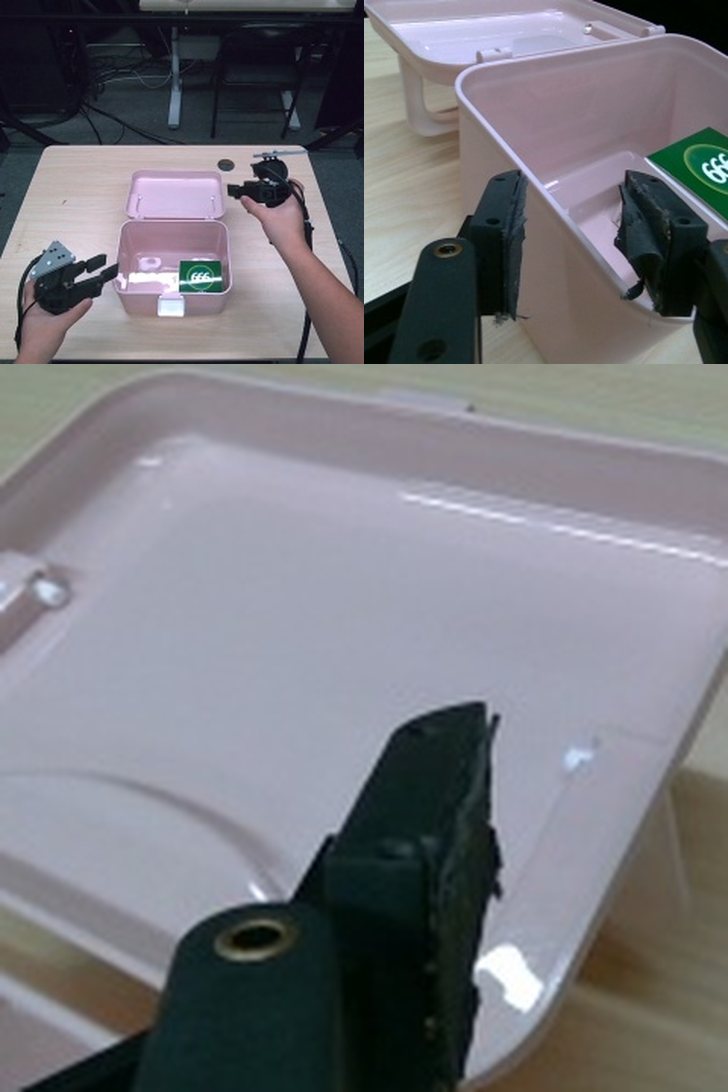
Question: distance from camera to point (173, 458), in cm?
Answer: ~31.4 cm.

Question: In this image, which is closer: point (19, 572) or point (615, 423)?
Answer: Point (19, 572).

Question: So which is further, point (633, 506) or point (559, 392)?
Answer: Point (559, 392).

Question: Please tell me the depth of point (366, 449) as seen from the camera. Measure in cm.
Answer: ~27.4 cm.

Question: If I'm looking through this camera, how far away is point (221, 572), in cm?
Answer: ~27.9 cm.

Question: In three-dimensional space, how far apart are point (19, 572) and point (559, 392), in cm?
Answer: ~22.1 cm.

